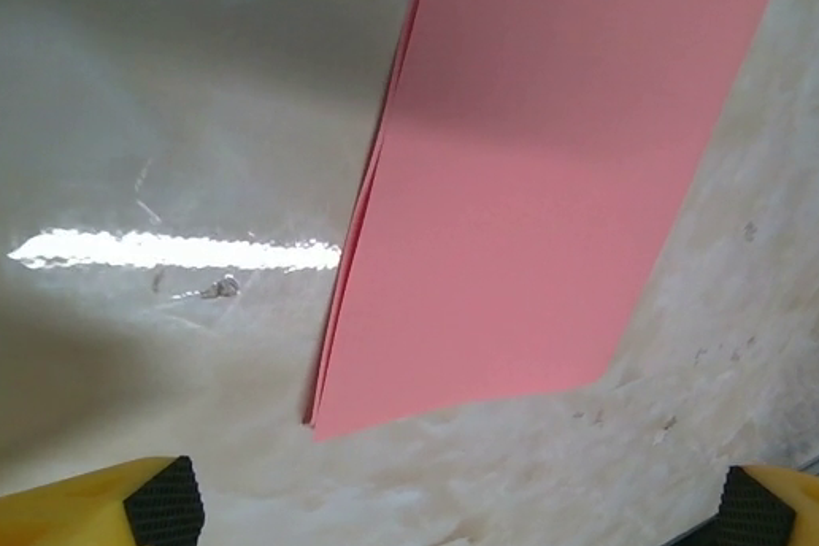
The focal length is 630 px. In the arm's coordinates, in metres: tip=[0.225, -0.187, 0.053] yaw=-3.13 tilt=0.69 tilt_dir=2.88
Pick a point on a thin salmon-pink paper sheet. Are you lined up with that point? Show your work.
Thin salmon-pink paper sheet: pixel (586, 11)
Spot straight below the gripper: (327, 342)
Offset right in the picture ≈ 0.061 m
Offset up in the picture ≈ 0.052 m
Picture right, in the arm's axes = (cos(yaw), sin(yaw)) = (cos(-3.13), sin(-3.13)) = (-1.000, -0.012)
Picture up, in the arm's axes = (-sin(yaw), cos(yaw)) = (0.012, -1.000)
Move = offset right * picture right + offset up * picture up = 0.061 * (-1.000, -0.012) + 0.052 * (0.012, -1.000) = (-0.060, -0.053) m
Goal = tip + move = (0.225, -0.187) + (-0.060, -0.053) = (0.165, -0.240) m
Length of the move = sqrt((-0.060)^2 + (-0.053)^2) = 0.080 m
Lined up (within 0.02 m)? 0.080 >= 0.02, so no
